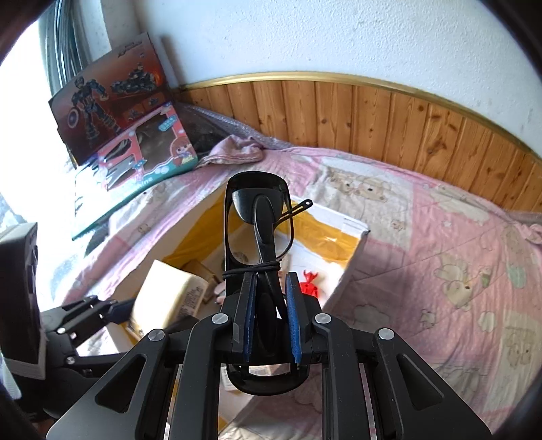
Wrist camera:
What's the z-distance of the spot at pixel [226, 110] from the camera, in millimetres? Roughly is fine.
593 millimetres
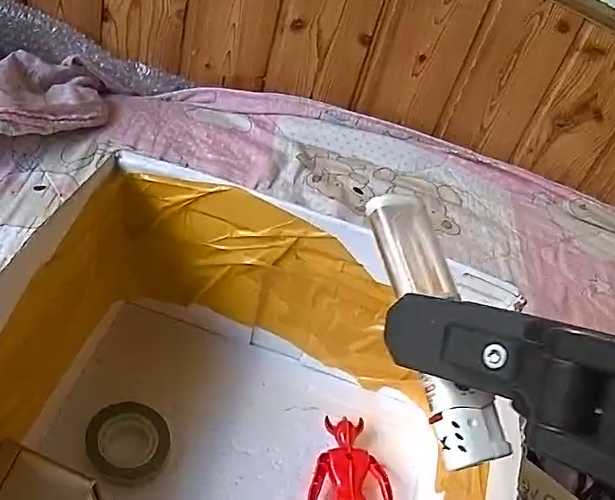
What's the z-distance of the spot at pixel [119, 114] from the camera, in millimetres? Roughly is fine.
517 millimetres
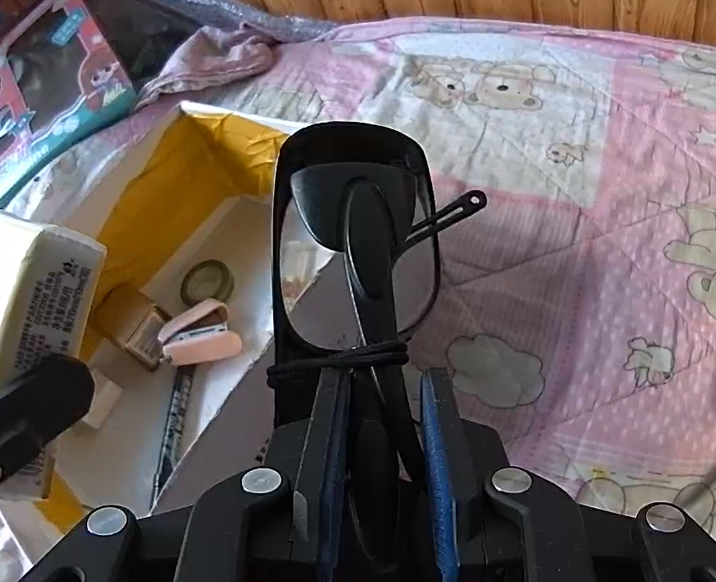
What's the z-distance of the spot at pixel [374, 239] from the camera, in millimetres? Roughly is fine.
130 millimetres
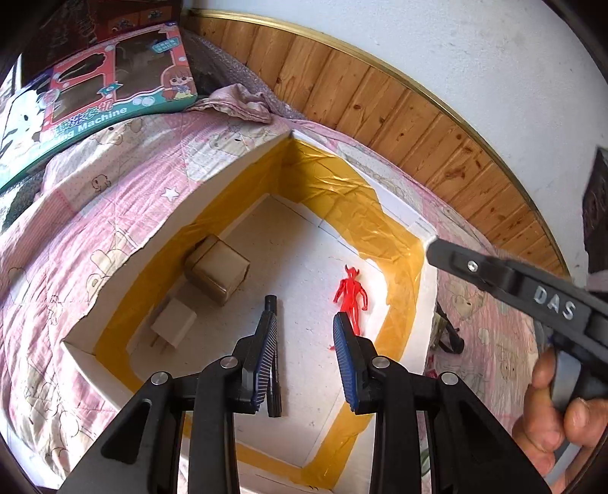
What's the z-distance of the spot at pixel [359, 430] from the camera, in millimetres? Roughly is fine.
160 millimetres
